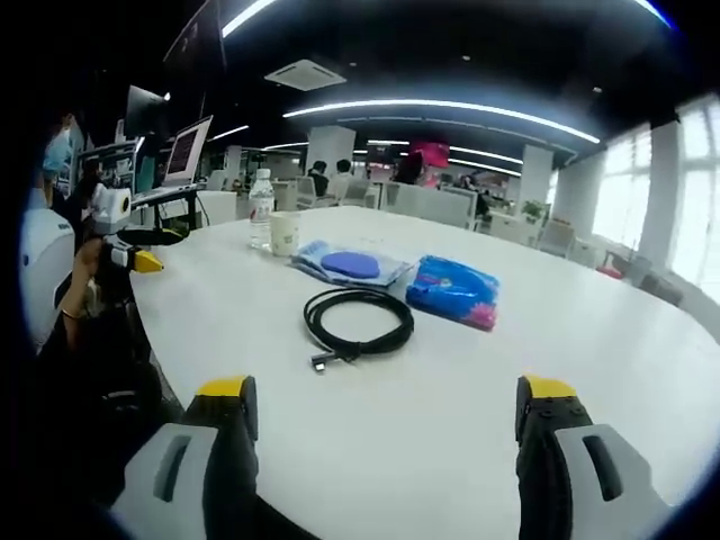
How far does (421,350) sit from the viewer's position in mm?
257

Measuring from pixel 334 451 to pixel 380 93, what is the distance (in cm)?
432.5

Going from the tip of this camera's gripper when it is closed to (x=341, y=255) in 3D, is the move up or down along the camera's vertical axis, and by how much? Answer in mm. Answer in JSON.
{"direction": "up", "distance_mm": 92}

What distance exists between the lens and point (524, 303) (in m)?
0.404

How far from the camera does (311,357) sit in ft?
0.731

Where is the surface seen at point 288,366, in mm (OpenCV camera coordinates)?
(-89, 89, 205)

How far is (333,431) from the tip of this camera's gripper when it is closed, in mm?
82

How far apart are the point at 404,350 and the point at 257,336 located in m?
0.167

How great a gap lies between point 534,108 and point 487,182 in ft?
6.926

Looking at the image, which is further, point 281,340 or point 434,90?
point 434,90

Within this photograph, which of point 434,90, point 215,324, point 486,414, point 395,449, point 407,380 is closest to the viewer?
point 395,449

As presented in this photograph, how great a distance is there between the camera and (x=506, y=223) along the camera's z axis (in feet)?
8.568

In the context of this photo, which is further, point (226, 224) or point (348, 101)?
point (348, 101)

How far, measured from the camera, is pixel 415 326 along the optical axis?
299mm

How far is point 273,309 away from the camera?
0.289m

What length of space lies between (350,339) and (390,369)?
0.062 m

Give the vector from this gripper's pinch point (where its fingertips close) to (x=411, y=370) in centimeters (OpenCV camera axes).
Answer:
(2.0, 4.2, 9.7)

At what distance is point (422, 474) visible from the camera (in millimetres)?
120

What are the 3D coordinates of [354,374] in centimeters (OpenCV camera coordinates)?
(-2.4, 9.5, 21.1)

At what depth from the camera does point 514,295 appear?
43.6cm

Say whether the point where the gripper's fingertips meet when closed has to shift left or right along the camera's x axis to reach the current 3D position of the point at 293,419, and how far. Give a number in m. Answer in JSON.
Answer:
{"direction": "left", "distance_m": 0.080}

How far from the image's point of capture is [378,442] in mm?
144

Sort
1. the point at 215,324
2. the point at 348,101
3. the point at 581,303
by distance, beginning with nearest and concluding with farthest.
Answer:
the point at 215,324, the point at 581,303, the point at 348,101

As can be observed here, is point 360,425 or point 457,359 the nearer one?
point 360,425

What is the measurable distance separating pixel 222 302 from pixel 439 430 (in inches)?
12.30

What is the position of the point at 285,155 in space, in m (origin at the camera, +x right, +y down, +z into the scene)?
(-2.096, -2.611, 4.444)

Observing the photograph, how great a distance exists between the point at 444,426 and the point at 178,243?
72.3cm
